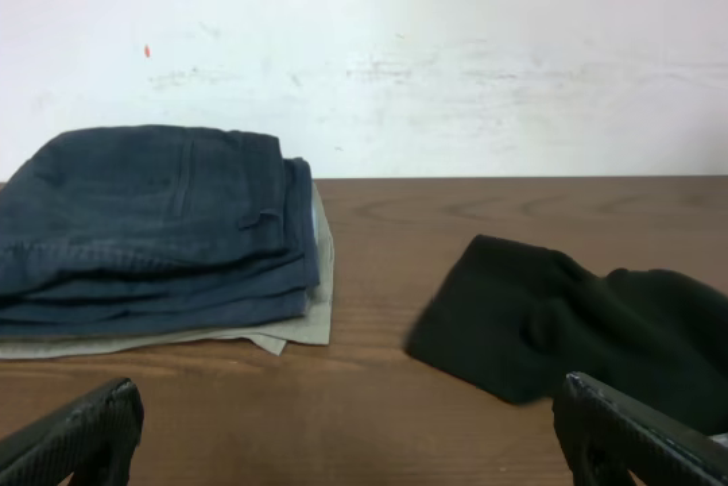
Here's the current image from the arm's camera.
Question: To bring the black garment at (527, 321) over to the dark cloth at (144, 238), does the robot need to move it down or up in the image?
Answer: up

Question: Keeping the black garment at (527, 321) where it is, which way must the dark cloth at (144, 238) be moved to reach it, right or left?
Answer: right

